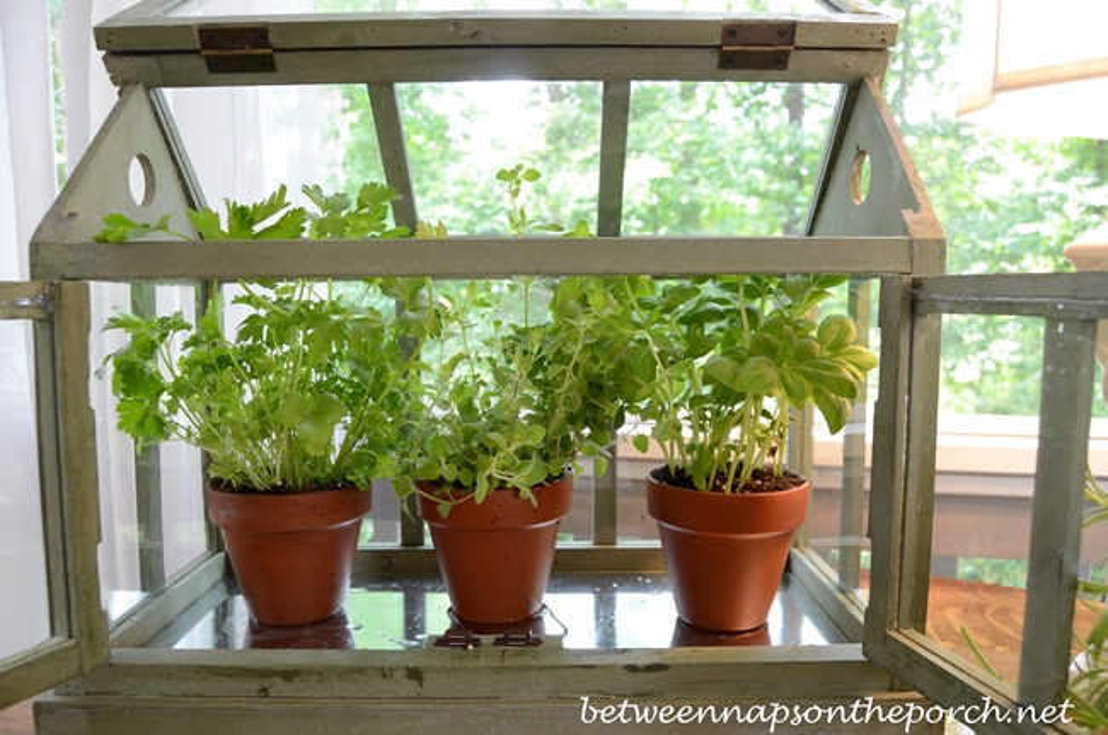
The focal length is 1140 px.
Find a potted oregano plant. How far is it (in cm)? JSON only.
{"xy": [510, 425], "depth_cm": 74.7}
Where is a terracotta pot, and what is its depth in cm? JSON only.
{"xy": [290, 549], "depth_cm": 73.5}
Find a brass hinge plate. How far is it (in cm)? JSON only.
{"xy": [757, 45], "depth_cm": 76.8}
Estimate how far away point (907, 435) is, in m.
0.646
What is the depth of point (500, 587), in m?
0.750
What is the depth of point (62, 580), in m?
0.641
